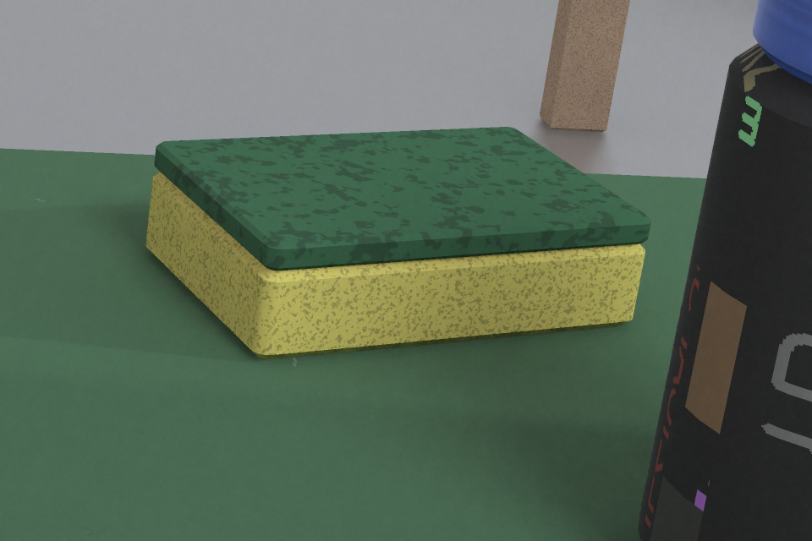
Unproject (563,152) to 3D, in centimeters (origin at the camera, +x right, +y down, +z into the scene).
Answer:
(21.7, -16.2, 313.3)

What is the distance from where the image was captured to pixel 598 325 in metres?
0.496

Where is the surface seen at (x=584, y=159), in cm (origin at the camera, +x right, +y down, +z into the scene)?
(24.5, -15.2, 311.9)

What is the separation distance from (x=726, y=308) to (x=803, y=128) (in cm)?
3.4

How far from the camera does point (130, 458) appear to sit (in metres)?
0.411

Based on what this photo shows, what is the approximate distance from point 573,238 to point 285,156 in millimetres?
66

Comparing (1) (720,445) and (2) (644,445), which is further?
(2) (644,445)

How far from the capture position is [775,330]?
359 millimetres

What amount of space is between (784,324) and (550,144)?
281.1 cm

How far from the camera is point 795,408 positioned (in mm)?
360

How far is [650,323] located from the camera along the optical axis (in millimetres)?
506

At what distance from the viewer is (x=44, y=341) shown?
1.485ft

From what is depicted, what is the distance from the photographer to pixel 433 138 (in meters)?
0.522

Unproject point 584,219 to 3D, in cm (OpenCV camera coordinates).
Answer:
(3.8, -1.1, 48.5)

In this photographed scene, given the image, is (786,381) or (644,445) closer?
(786,381)

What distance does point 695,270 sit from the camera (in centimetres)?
37.7

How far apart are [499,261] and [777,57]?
5.14 inches

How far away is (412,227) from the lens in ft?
1.529

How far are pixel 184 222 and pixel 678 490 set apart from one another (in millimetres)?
144

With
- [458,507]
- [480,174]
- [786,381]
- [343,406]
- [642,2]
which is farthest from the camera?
[642,2]

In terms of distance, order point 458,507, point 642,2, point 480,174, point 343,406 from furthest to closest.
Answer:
1. point 642,2
2. point 480,174
3. point 343,406
4. point 458,507
